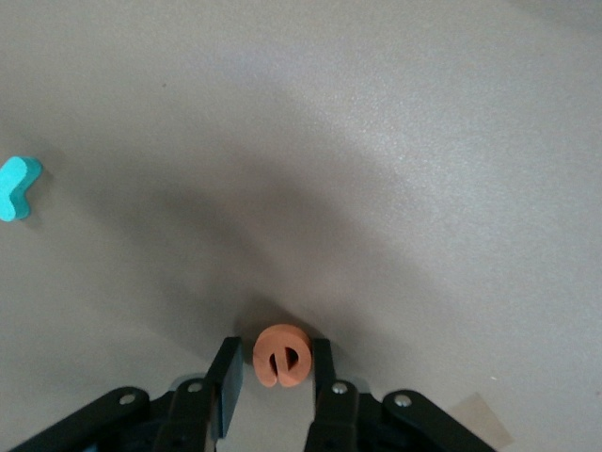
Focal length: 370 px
Is the gap between the camera and the surface at (135, 372) smaller than 20 centimeters?
[A] Yes
[B] No
A
I need to know: is the surface at (39, 198) over 38 centimeters from the camera?
[A] Yes
[B] No
B
Estimate the true distance between the surface at (286, 42) and the surface at (135, 372).
[A] 15.6 centimeters
[B] 30.7 centimeters
A
Depth of the surface at (16, 230) from the viewer?
[A] 9.9 centimeters
[B] 15.7 centimeters
B
How far off is the surface at (468, 40) from whoever took this picture?
[A] 13.4 centimeters
[B] 8.0 centimeters
A
How far off is the surface at (286, 42) from whoever took this picture?
[A] 13.7 centimeters
[B] 28.6 centimeters
[C] 59.5 centimeters
[D] 123.9 centimeters
A
how far away is the surface at (190, 64) from the camera in this shot
[A] 7.2 centimeters
[B] 53.4 centimeters
[C] 14.1 centimeters
[D] 27.4 centimeters
C
